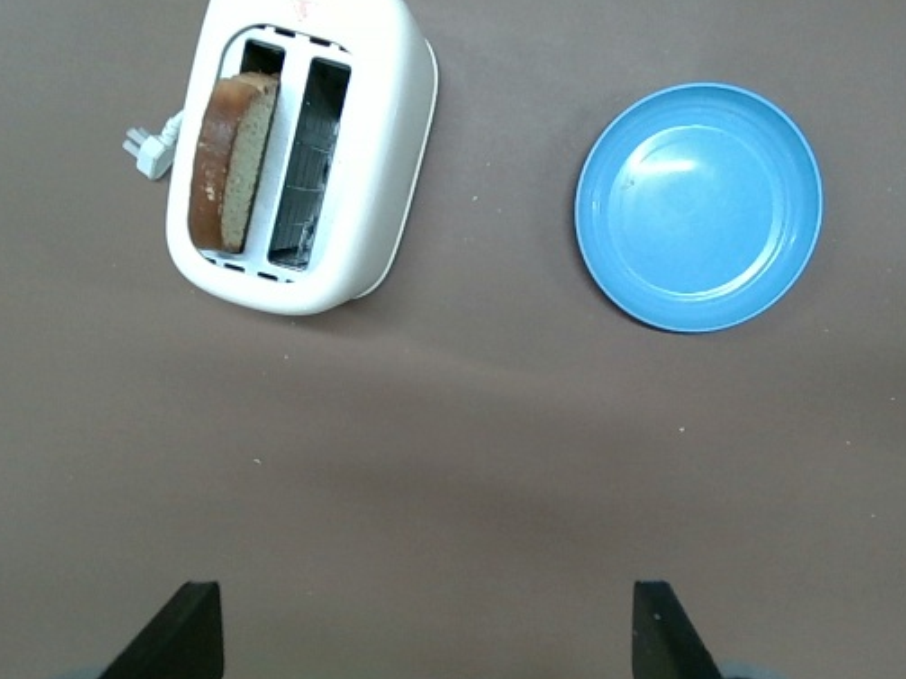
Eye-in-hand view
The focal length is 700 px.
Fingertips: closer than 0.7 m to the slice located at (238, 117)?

Yes

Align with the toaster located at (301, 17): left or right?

Left, I think.

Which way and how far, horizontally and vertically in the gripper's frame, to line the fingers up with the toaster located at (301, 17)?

It's 0.092 m to the left and 0.226 m up.

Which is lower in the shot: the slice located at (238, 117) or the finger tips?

In the shot, the finger tips appear lower than the slice located at (238, 117).

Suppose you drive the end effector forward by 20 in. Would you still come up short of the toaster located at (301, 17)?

No

